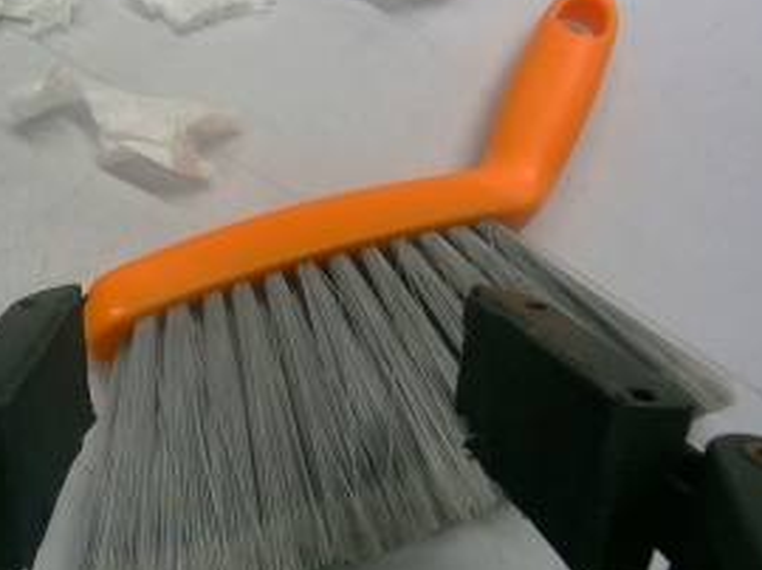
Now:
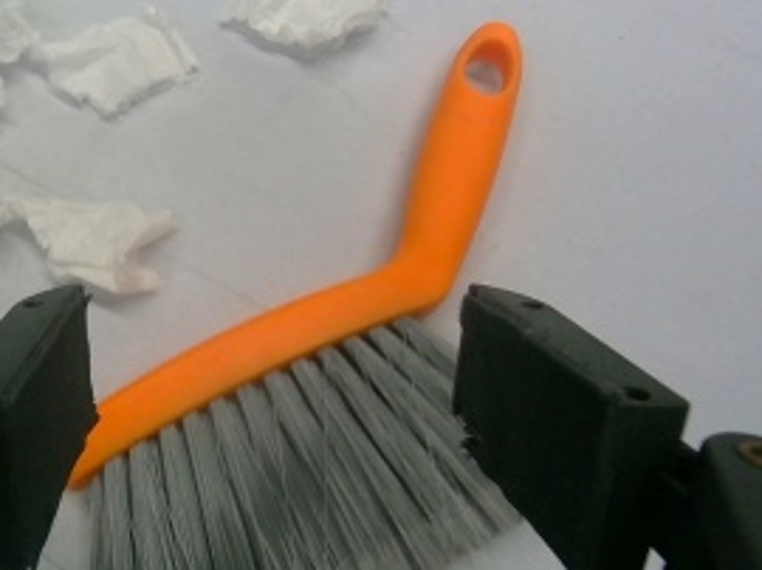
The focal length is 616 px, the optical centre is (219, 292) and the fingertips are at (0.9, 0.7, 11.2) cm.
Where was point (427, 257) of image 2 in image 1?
[517, 168]
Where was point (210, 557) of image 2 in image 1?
[249, 436]
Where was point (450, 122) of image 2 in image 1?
[543, 56]
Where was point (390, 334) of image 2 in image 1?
[475, 236]
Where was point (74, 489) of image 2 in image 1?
[98, 357]
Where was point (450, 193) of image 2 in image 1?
[542, 114]
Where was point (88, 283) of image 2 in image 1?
[141, 158]
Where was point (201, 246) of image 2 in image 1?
[264, 150]
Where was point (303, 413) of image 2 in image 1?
[371, 303]
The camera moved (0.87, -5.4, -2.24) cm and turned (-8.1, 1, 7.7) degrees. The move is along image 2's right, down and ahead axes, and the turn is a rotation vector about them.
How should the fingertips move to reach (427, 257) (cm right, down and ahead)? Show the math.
Same point in image 1: (517, 168)
Lens distortion: small
Corrected for the turn = (517, 168) rotated by (8.1, -1, -7.7) degrees = (491, 35)
Shift in y = 35 - 257 = -222 px
Pixels from centre = 35 - 292 = -257 px
Depth = (focal length × move down - pixels from centre × move ahead) / shift = (616 × (-5.4) - (-257) × (-2.24)) / (-222) = (-3326.4 - 575.68) / (-222) = -3902.08 / (-222) = 17.6 cm
Right of the camera = (x - centre x) × depth / focal length = (427 - 219) × 17.6 / 616 = 5.9 cm
Down from the camera = (y - centre y) × depth / focal length = (257 - 292) × 17.6 / 616 = -1.0 cm
From the fingertips = (right, down, depth) - fingertips = (5.9, -1.0, 17.6) - (0.9, 0.7, 11.2) = (5.0, -1.7, 6.4) cm
Between the fingers? no
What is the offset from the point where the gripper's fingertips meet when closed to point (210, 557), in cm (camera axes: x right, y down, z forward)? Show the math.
Same point in image 1: (249, 436)
Lens distortion: small
Corrected for the turn = (249, 436) rotated by (8.1, -1, -7.7) degrees = (251, 342)
Shift in y = 342 - 557 = -215 px
Pixels from centre = 342 - 292 = 50 px
Depth = (focal length × move down - pixels from centre × move ahead) / shift = (616 × (-5.4) - 50 × (-2.24)) / (-215) = (-3326.4 - (-112)) / (-215) = -3214.4 / (-215) = 15.0 cm
Right of the camera = (x - centre x) × depth / focal length = (210 - 219) × 15.0 / 616 = -0.2 cm
Down from the camera = (y - centre y) × depth / focal length = (557 - 292) × 15.0 / 616 = 6.5 cm
From the fingertips = (right, down, depth) - fingertips = (-0.2, 6.5, 15.0) - (0.9, 0.7, 11.2) = (-1.1, 5.8, 3.8) cm
Between the fingers? no
